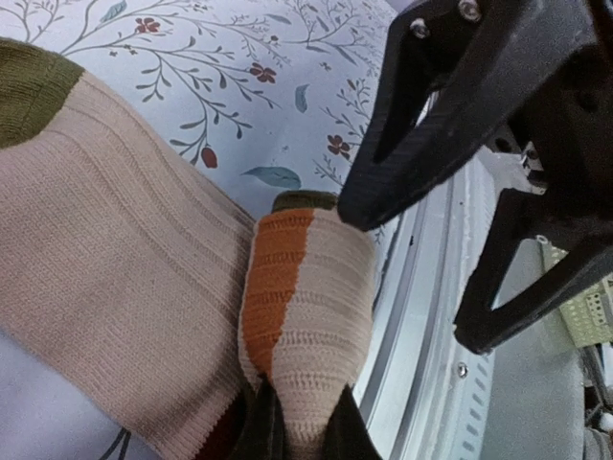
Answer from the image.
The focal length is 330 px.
How far does the surface at 279,181 lie from the point of view of this shot? Tell me briefly. Answer: Roughly 15.0 cm.
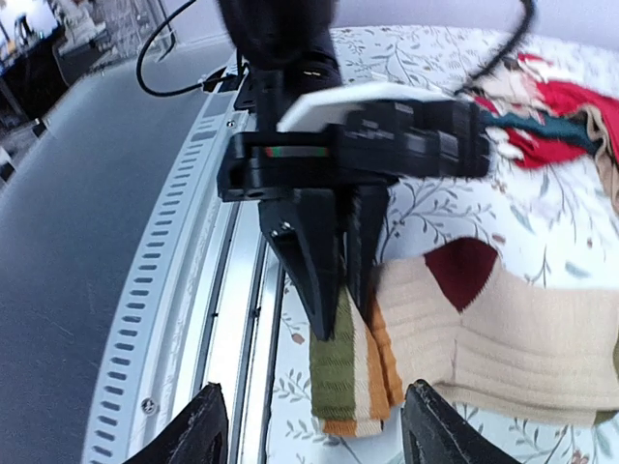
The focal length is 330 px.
How far does the surface at 230,332 lie from the point of view of this shot? Tell me briefly. Answer: Roughly 20.1 cm.
